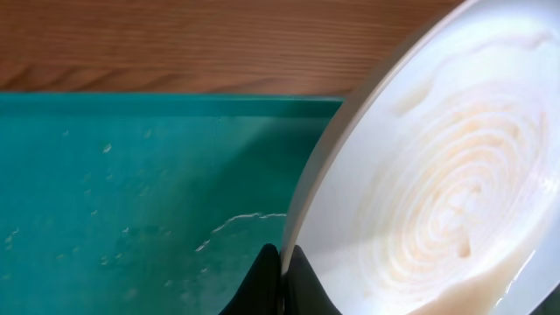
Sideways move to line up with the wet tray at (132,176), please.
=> Left 122 millimeters
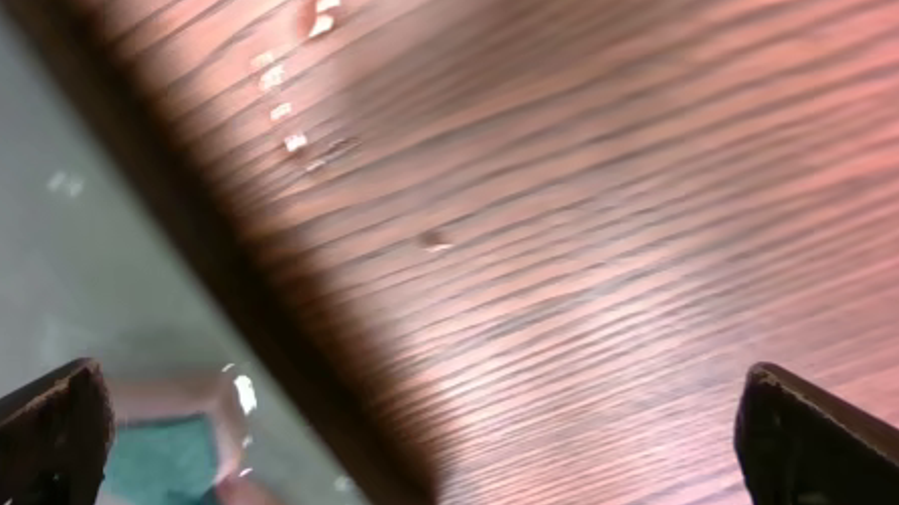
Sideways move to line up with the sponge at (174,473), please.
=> Left 81 millimeters
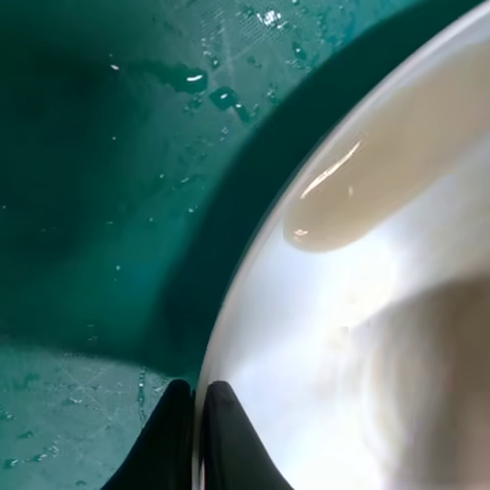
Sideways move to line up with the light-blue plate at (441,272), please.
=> Right 60 millimeters
